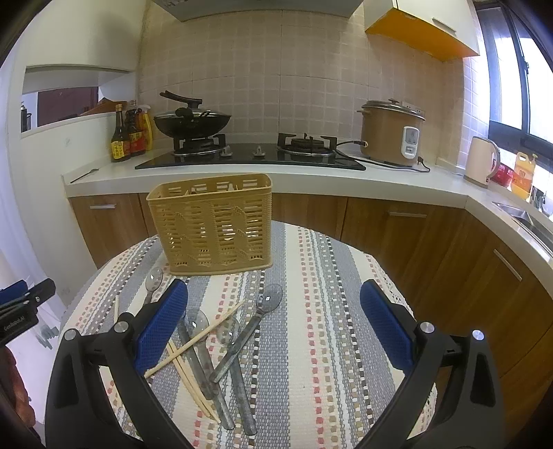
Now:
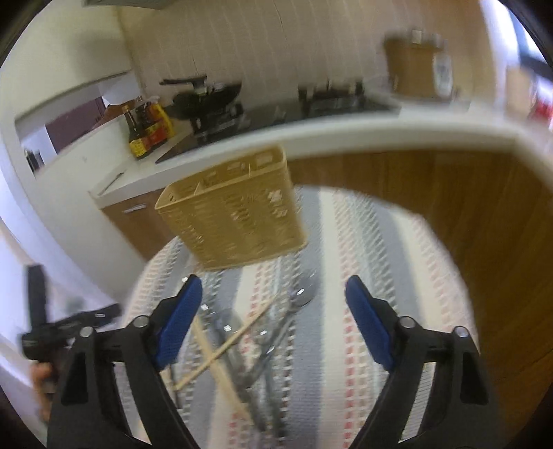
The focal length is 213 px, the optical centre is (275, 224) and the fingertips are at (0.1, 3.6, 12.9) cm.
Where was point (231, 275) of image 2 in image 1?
[198, 282]
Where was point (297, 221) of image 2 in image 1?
[268, 242]
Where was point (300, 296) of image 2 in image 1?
[266, 304]
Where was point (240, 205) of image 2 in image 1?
[224, 215]
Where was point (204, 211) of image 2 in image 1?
[191, 213]
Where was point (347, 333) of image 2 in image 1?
[310, 338]
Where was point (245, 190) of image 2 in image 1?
[232, 203]
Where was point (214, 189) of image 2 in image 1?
[206, 195]
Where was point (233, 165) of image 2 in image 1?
[221, 182]
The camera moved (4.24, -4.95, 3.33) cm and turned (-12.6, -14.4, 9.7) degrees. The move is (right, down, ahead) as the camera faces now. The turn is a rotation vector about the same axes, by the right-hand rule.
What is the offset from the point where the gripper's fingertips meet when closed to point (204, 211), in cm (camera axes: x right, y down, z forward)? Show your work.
Match in image 1: (191, 213)
Lens distortion: small
Corrected for the turn = (191, 213) rotated by (12.6, 14.4, -9.7) degrees = (242, 177)
Parallax in x = 242 - 204 = 38 px
Pixels from centre = 242 - 275 = -33 px
Depth = (focal length * move right - pixels from centre * move ahead) / parallax = (213 * 4.24 - (-33) * 3.33) / 38 = (903.12 - (-109.89)) / 38 = 1013.01 / 38 = 26.7 cm
Right of the camera ~ -9.3 cm
Down from the camera ~ -1.7 cm
From the fingertips = (right, down, depth) - fingertips = (-9.3, -1.7, 26.7) - (0.1, 3.6, 12.9) = (-9.4, -5.3, 13.8) cm
Would closing now pinch that exact spot? no
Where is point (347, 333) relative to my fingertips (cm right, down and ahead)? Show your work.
Match in image 1: (310, 338)
Lens distortion: significant, but it mostly cancels in the depth
Corrected for the turn = (310, 338) rotated by (12.6, 14.4, -9.7) degrees = (378, 278)
Parallax in y = 278 - 333 = -55 px
Pixels from centre = 278 - 224 = 54 px
Depth = (focal length * move down - pixels from centre * move ahead) / parallax = (213 * (-4.95) - 54 * 3.33) / (-55) = (-1054.35 - 179.82) / (-55) = -1234.17 / (-55) = 22.4 cm
Right of the camera ~ 8.7 cm
Down from the camera ~ 13.3 cm
From the fingertips = (right, down, depth) - fingertips = (8.7, 13.3, 22.4) - (0.1, 3.6, 12.9) = (8.6, 9.7, 9.5) cm
Would closing now pinch that exact spot? no
